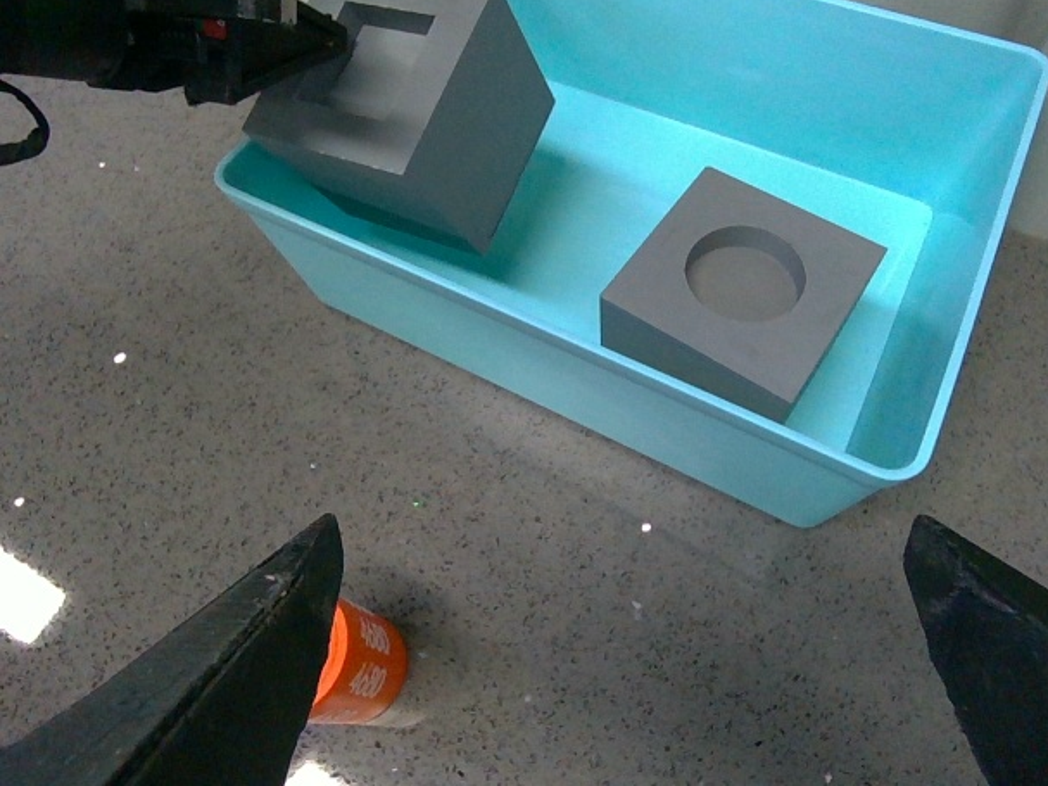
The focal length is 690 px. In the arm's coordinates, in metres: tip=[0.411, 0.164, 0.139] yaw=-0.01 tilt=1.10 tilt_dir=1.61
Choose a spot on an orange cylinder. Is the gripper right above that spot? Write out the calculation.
Orange cylinder: at (363, 678)
Spot straight below the gripper: (610, 721)
Error right in the picture ~ -0.089 m
Error up in the picture ~ 0.007 m
Picture right, in the arm's axes = (cos(yaw), sin(yaw)) = (cos(-0.01), sin(-0.01)) = (1.000, -0.010)
Picture up, in the arm's axes = (-sin(yaw), cos(yaw)) = (0.010, 1.000)
Move = error right * picture right + error up * picture up = -0.089 * (1.000, -0.010) + 0.007 * (0.010, 1.000) = (-0.089, 0.008) m
New position = tip + move = (0.411, 0.164) + (-0.089, 0.008) = (0.322, 0.172) m
Length of the move = sqrt((-0.089)**2 + 0.008**2) = 0.089 m
Lined up (within 0.02 m)? 0.089 >= 0.02, so no
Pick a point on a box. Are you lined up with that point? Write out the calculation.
Box: at (684, 68)
Spot straight below the gripper: (610, 721)
Error right in the picture ~ 0.055 m
Error up in the picture ~ 0.348 m
Picture right, in the arm's axes = (cos(yaw), sin(yaw)) = (cos(-0.01), sin(-0.01)) = (1.000, -0.010)
Picture up, in the arm's axes = (-sin(yaw), cos(yaw)) = (0.010, 1.000)
Move = error right * picture right + error up * picture up = 0.055 * (1.000, -0.010) + 0.348 * (0.010, 1.000) = (0.058, 0.347) m
New position = tip + move = (0.411, 0.164) + (0.058, 0.347) = (0.469, 0.511) m
Length of the move = sqrt(0.058**2 + 0.347**2) = 0.352 m
Lined up (within 0.02 m)? 0.352 >= 0.02, so no
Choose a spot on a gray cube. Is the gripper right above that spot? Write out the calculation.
Gray cube: at (734, 297)
Spot straight below the gripper: (610, 721)
Error right in the picture ~ 0.058 m
Error up in the picture ~ 0.158 m
Picture right, in the arm's axes = (cos(yaw), sin(yaw)) = (cos(-0.01), sin(-0.01)) = (1.000, -0.010)
Picture up, in the arm's axes = (-sin(yaw), cos(yaw)) = (0.010, 1.000)
Move = error right * picture right + error up * picture up = 0.058 * (1.000, -0.010) + 0.158 * (0.010, 1.000) = (0.060, 0.157) m
New position = tip + move = (0.411, 0.164) + (0.060, 0.157) = (0.471, 0.321) m
Length of the move = sqrt(0.060**2 + 0.157**2) = 0.168 m
Lined up (within 0.02 m)? 0.168 >= 0.02, so no
